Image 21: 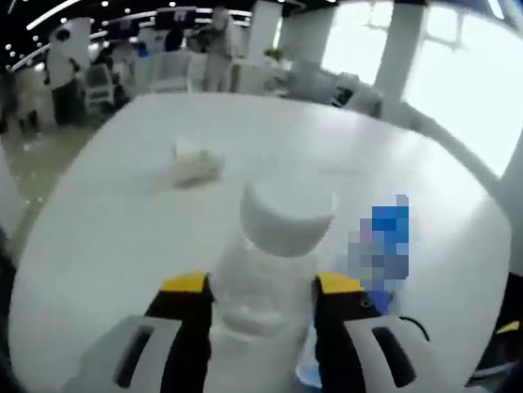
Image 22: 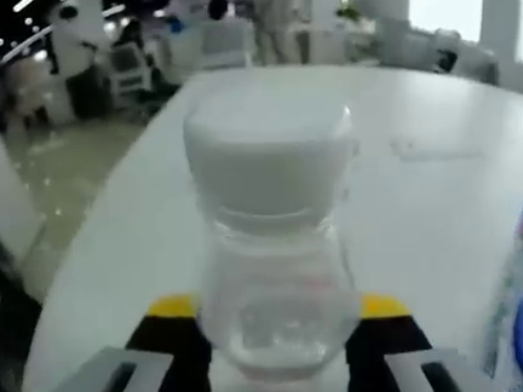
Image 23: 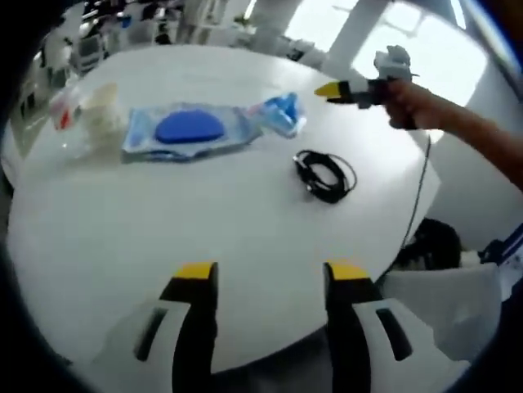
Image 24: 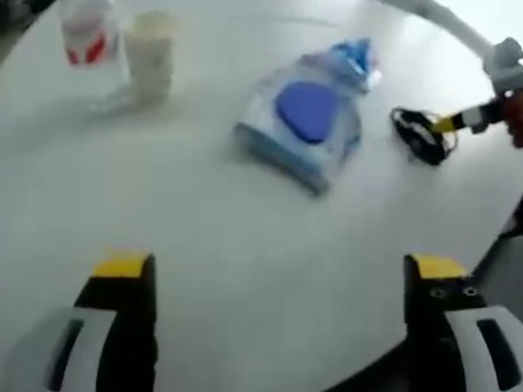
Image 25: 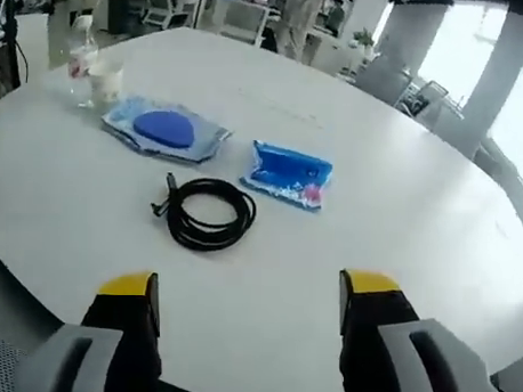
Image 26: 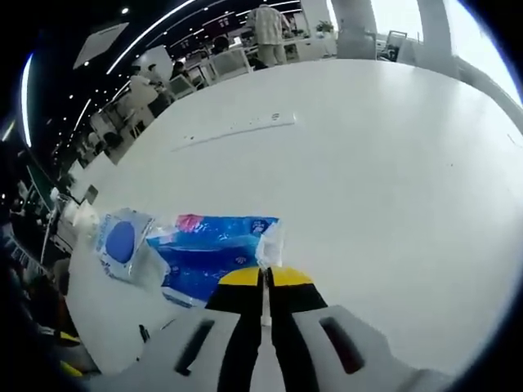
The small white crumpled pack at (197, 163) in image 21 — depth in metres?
0.322

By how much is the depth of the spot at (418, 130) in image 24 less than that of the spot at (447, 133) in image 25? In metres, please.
0.786

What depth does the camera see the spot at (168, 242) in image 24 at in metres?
0.176

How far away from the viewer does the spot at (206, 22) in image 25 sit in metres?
2.809

